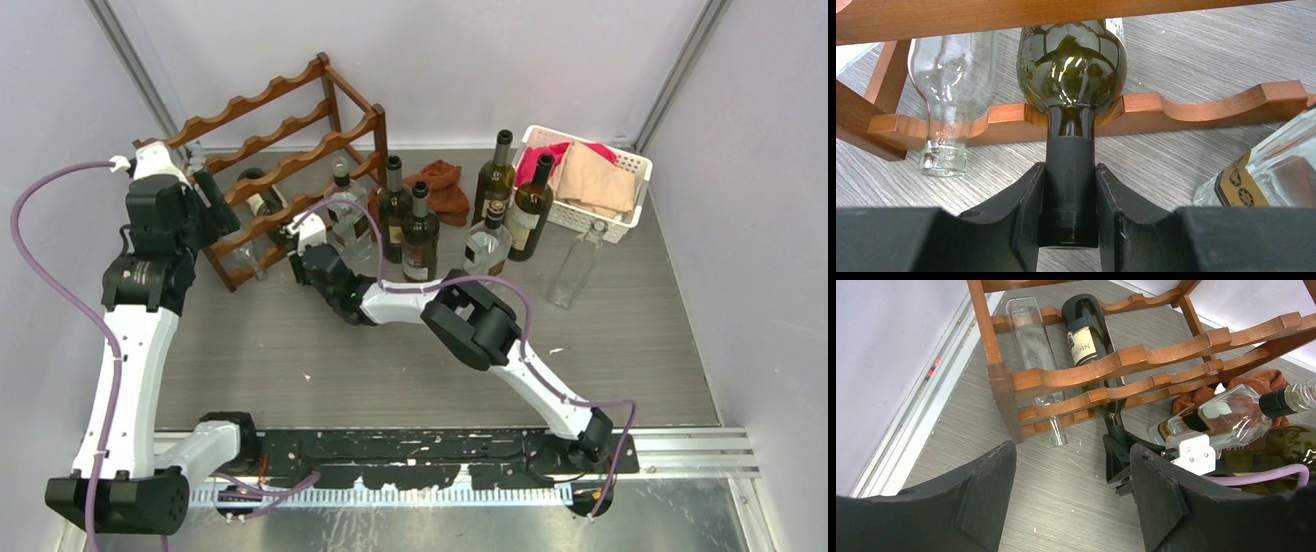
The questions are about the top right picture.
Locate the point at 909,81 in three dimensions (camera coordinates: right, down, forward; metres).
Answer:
(-0.168, -0.059, 0.249)

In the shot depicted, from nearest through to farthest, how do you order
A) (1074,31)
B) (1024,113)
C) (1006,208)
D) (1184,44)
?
(1006,208) → (1074,31) → (1024,113) → (1184,44)

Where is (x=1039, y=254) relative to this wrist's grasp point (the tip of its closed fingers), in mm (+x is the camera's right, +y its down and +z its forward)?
(-20, 63, 21)

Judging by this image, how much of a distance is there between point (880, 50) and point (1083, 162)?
295mm

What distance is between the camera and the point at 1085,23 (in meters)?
0.137

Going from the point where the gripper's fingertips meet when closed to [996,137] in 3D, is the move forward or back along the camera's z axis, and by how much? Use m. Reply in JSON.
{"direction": "forward", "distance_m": 0.046}

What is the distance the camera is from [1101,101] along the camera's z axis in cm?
14.6

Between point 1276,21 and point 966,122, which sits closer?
point 966,122

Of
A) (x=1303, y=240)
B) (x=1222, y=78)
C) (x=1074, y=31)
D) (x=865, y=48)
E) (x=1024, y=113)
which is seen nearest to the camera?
(x=1303, y=240)

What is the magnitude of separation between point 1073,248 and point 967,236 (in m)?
0.086

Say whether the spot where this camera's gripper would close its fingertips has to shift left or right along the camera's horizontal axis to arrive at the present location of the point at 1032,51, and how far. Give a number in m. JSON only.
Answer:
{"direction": "left", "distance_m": 0.021}

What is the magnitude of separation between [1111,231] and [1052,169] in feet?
0.165

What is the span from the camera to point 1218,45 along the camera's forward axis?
0.238m

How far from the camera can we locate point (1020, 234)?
0.264 feet

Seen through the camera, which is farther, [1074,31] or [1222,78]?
[1222,78]

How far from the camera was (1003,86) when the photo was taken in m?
0.237

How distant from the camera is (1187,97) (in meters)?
0.216

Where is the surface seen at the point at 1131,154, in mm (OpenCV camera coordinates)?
(47, 12, 197)

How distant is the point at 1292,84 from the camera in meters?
0.165

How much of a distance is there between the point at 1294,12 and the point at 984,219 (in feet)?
1.129

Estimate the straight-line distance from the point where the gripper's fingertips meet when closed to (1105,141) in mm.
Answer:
64

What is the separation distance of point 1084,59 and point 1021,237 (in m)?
0.095

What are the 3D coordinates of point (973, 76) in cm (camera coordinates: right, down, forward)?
(-7.4, -4.7, 18.3)

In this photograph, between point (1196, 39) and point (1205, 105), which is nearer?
point (1205, 105)

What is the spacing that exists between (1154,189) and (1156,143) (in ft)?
0.124

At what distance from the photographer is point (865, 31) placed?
0.101m

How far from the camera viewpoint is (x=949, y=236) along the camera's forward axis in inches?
1.64
